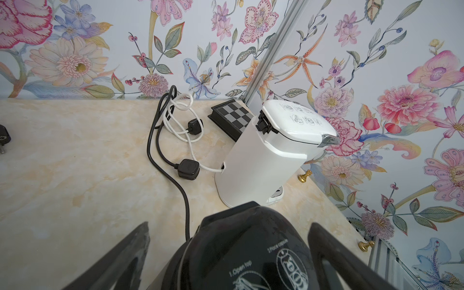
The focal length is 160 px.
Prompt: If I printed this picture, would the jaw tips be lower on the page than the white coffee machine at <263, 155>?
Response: Yes.

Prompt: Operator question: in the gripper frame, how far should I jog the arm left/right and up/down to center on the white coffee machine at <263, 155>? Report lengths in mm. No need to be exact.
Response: Right 61 mm, then down 65 mm.

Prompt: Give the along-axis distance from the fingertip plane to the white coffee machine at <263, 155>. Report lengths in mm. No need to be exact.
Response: 186 mm.

